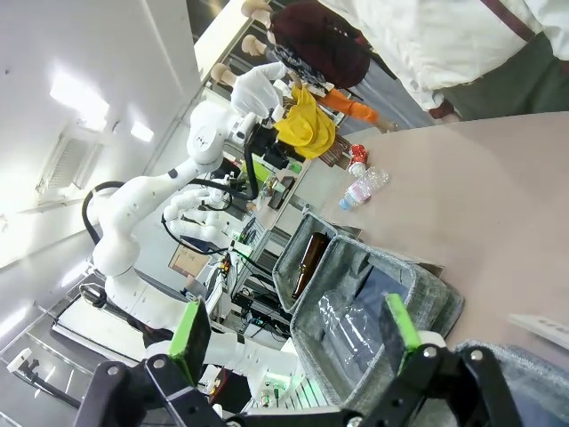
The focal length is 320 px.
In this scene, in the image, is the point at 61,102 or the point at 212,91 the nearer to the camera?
the point at 61,102

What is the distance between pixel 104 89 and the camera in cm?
245.7

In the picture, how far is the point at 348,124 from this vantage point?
11.416ft

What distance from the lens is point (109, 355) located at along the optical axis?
303.5 cm

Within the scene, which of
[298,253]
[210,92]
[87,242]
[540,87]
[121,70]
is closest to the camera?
[540,87]

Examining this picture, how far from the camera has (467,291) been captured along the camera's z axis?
15.67 inches

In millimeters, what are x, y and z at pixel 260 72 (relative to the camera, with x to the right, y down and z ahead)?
(-191, -1106, 2250)

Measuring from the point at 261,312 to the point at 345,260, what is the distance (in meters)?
2.039

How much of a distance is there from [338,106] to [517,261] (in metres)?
2.366

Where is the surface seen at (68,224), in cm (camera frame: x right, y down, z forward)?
(-250.2, 5.0, 314.1)

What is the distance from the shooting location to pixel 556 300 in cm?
26.1

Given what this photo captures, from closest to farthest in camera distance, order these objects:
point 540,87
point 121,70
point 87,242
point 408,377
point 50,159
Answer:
1. point 408,377
2. point 540,87
3. point 50,159
4. point 121,70
5. point 87,242

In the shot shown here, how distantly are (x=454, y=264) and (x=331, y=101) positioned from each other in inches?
90.34

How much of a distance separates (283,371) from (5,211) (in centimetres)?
243.5

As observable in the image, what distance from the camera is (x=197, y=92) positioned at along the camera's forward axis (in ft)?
17.224

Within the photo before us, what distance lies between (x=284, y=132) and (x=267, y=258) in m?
0.996

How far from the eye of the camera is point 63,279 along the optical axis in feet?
11.981

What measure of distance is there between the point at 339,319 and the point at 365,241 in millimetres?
201

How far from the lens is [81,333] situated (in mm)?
3040

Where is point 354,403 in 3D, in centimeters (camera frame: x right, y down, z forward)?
(9.0, 23.9, 36.9)

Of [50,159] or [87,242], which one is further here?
[87,242]

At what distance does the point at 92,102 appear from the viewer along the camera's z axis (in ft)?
7.791

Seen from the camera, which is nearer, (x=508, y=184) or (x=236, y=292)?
(x=508, y=184)
